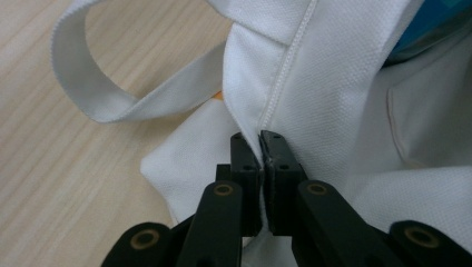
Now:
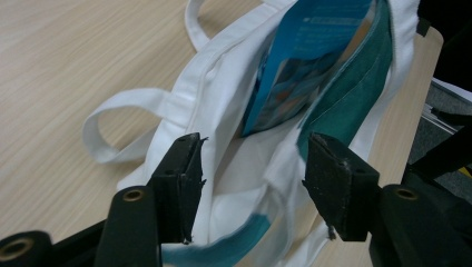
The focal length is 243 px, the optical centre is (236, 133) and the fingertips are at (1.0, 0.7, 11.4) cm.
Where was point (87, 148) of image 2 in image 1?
[70, 97]
